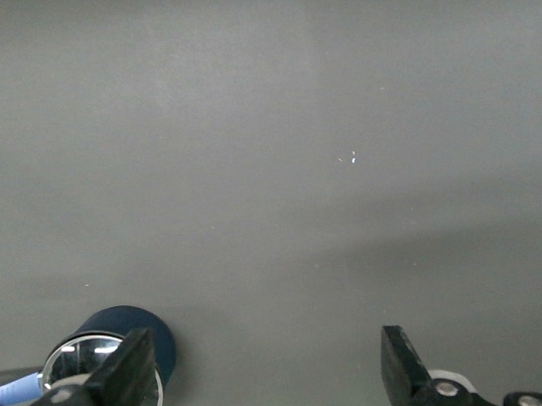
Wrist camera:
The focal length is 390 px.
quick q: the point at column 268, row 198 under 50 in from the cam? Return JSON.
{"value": true}

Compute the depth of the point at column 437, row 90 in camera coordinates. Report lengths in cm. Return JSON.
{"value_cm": 51.4}

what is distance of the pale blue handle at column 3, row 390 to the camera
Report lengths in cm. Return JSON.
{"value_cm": 58.8}

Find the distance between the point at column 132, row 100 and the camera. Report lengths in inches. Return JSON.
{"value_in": 21.5}

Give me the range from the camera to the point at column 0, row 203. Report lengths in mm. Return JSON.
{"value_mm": 591}

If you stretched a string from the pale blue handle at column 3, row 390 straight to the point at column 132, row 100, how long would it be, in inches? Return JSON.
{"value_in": 18.2}

